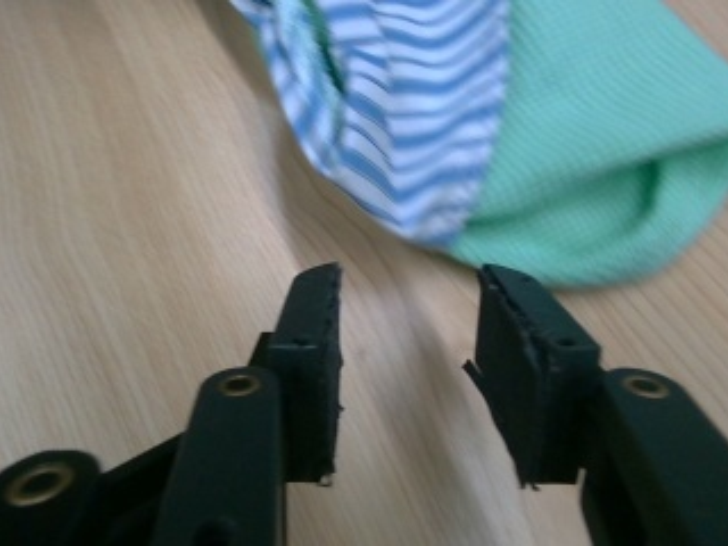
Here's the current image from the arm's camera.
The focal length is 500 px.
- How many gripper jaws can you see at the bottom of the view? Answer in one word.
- Two
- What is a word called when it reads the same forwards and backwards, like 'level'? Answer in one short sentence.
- It is called a palindrome.
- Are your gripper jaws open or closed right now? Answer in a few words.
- They are open.
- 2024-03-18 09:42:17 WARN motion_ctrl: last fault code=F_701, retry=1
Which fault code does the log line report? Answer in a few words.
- Fault code F_701
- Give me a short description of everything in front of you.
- A light wood-grain surface fills most of the view, with green fabric and blue-and-white striped fabric lying at the top. My black gripper jaws reach in from the bottom edge, with nothing held between them.
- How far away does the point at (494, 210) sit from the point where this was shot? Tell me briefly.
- 13.4 cm.
